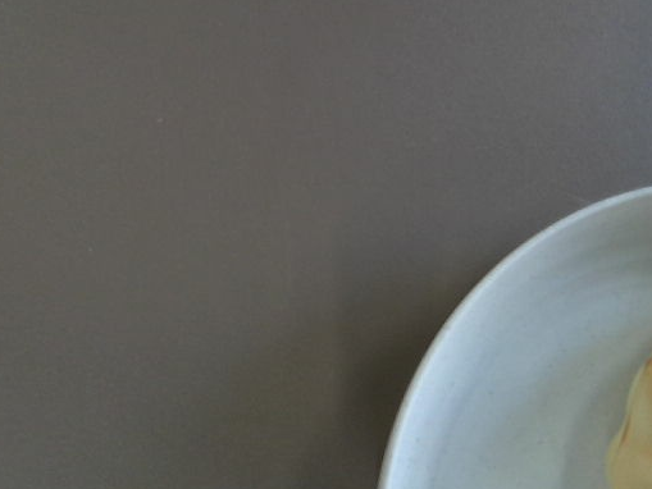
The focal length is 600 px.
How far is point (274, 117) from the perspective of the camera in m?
0.17

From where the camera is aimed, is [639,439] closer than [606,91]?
Yes

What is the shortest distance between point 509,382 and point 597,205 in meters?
0.05

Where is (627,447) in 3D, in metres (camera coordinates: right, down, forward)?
(0.082, 0.055, 0.160)

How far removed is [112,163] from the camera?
0.17 meters

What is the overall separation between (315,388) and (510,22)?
0.12 m

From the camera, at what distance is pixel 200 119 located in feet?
0.56

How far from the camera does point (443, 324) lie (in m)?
0.17

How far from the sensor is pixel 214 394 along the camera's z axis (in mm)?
164

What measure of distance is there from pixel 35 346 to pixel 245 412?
2.34 inches

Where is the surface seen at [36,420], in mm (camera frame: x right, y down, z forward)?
(-77, 47, 159)

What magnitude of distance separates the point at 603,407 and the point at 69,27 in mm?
185

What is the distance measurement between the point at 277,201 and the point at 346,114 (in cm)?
3.2

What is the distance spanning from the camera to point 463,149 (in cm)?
17.6

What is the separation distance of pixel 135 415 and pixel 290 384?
43 millimetres

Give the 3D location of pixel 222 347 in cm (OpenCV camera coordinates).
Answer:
(-2.9, 2.9, 16.5)

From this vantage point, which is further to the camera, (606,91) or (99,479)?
(606,91)

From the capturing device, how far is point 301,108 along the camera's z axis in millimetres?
172

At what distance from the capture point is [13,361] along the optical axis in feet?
0.53

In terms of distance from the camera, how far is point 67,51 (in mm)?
168
